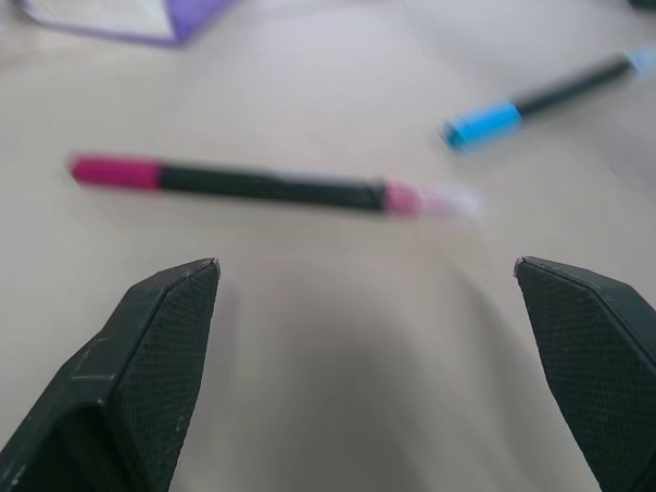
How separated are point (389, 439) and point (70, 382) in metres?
0.07

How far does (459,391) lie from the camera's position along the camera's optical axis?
0.10 metres

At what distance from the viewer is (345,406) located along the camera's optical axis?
0.10 meters

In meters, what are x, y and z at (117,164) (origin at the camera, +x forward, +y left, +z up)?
(0.154, 0.075, 0.029)

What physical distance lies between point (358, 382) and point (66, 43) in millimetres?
241

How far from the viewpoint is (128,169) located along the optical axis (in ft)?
0.50

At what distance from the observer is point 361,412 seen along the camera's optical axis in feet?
0.34

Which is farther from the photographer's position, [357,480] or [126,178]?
[126,178]

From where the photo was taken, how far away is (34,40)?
0.23 meters

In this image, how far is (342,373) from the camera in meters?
0.11

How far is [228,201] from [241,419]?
0.08 metres

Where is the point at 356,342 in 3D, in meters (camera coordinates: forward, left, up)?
(0.114, -0.008, -0.026)

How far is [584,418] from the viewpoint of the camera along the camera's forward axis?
0.07 metres

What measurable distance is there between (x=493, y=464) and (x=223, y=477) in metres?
0.06

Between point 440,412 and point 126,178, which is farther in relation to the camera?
point 126,178

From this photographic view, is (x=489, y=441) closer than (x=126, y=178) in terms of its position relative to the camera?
Yes

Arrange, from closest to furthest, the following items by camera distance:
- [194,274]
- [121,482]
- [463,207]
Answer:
[121,482]
[194,274]
[463,207]

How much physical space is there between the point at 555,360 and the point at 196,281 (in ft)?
0.24

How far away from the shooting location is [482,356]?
0.362 feet

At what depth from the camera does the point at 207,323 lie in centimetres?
9.4

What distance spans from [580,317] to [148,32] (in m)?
0.24

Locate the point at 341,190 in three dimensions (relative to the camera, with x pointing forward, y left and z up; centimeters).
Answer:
(14.7, -0.5, 1.9)

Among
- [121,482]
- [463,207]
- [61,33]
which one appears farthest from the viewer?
[61,33]
